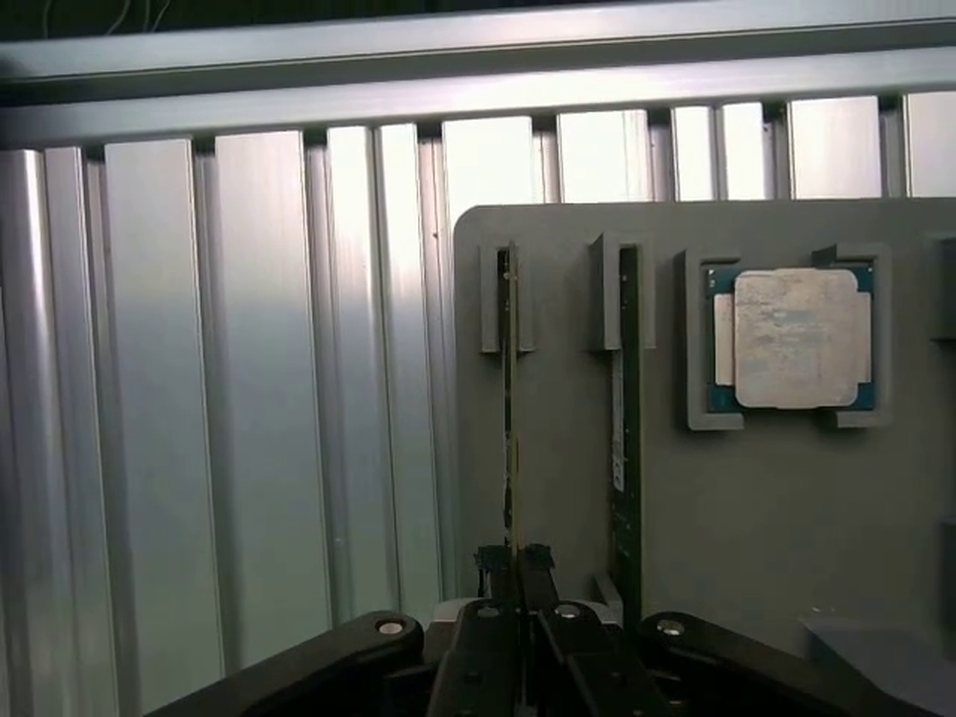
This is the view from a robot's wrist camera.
### Would nudging the camera leftward bring the holder tray @ (747, 507) closer to the middle of the view? Answer in JSON.
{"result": "no"}

### Hit the square silver processor chip @ (792, 336) sideways toward the farthest side edge of the frame. Which way is that, right or left? Answer in JSON.
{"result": "left"}

